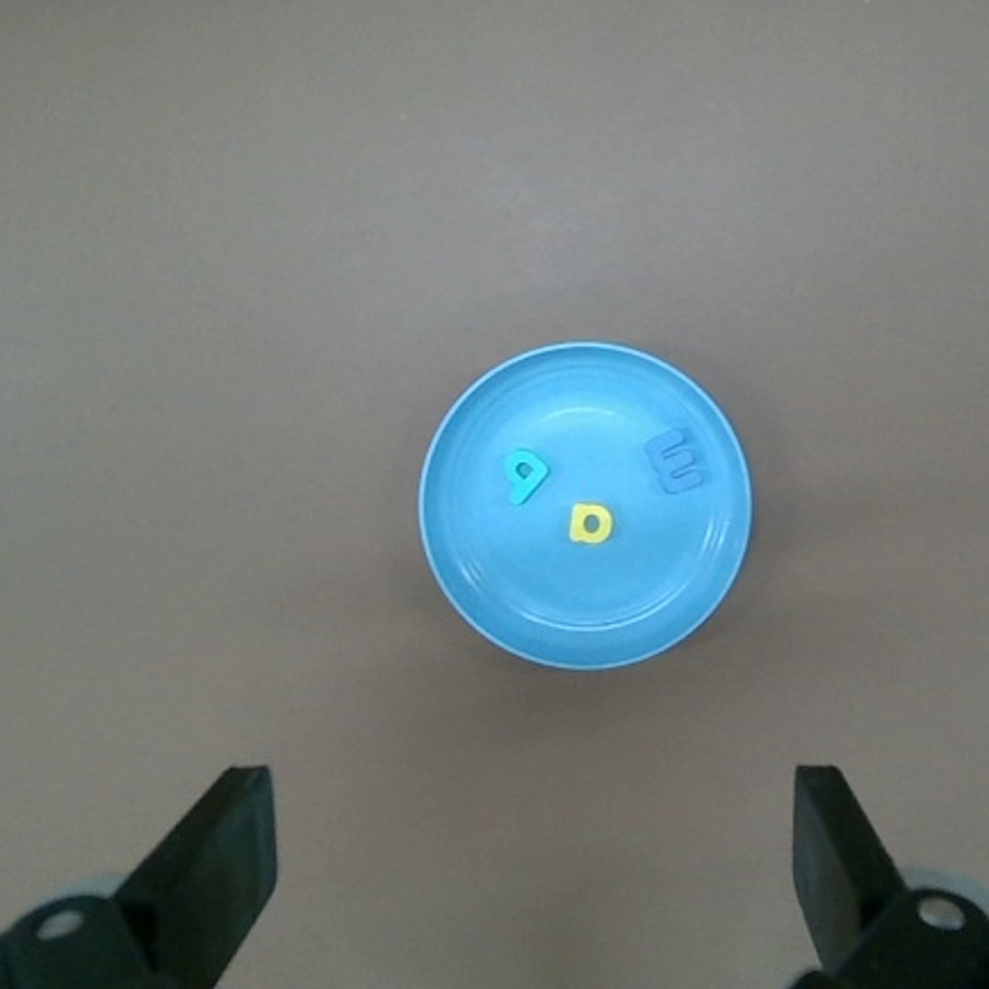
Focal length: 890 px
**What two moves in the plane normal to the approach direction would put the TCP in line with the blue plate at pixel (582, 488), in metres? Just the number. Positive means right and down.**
[0.003, -0.007]

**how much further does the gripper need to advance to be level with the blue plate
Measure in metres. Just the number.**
0.380

